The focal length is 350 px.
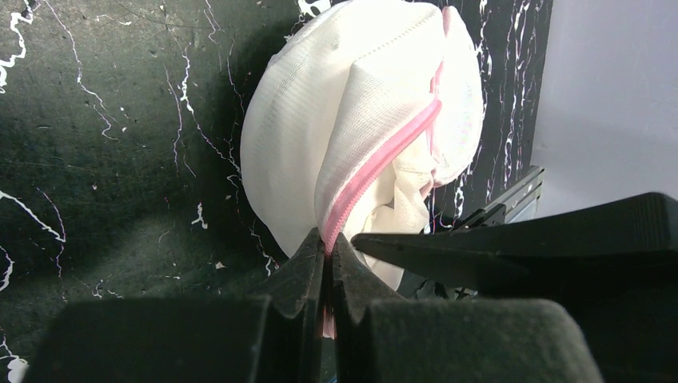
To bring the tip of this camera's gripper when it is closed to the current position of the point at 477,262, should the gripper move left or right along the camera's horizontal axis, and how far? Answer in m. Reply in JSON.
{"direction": "right", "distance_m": 0.063}

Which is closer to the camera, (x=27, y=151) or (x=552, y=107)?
(x=27, y=151)

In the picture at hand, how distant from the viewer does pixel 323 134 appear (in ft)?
0.501

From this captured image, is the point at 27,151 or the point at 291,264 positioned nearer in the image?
the point at 291,264

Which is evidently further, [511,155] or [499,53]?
[511,155]

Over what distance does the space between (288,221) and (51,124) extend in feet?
0.351

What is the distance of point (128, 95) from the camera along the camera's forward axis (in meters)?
0.157

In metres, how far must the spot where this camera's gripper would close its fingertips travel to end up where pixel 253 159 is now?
0.058

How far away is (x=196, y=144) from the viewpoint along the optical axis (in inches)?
7.25

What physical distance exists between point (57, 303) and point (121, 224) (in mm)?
43

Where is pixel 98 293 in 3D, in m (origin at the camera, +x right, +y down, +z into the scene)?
(-0.114, 0.048, 0.166)

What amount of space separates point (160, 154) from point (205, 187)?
3.0 cm

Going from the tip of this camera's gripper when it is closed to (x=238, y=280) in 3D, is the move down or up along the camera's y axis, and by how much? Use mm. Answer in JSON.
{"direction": "down", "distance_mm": 38}

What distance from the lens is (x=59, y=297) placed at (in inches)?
6.09

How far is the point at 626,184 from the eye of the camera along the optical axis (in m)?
0.575

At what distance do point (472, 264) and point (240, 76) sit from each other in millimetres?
155

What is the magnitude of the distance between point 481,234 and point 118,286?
17.5 centimetres

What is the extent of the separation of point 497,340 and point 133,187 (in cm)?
17.7

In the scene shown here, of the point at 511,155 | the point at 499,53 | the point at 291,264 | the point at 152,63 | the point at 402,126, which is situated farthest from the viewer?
the point at 511,155

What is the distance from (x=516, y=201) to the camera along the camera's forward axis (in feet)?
1.993

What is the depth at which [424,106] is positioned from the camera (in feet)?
0.460

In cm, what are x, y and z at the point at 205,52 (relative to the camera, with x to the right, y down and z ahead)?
(-6.6, -7.4, 17.7)

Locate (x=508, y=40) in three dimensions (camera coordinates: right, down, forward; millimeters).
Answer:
(224, -198, 437)

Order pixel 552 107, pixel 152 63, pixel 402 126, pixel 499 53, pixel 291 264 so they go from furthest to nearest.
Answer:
1. pixel 552 107
2. pixel 499 53
3. pixel 152 63
4. pixel 402 126
5. pixel 291 264

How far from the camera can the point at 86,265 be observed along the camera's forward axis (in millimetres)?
160

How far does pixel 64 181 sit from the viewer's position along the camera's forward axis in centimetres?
14.7

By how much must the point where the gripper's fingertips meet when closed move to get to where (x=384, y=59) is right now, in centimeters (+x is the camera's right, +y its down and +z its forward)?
(2.5, -7.7, 0.2)
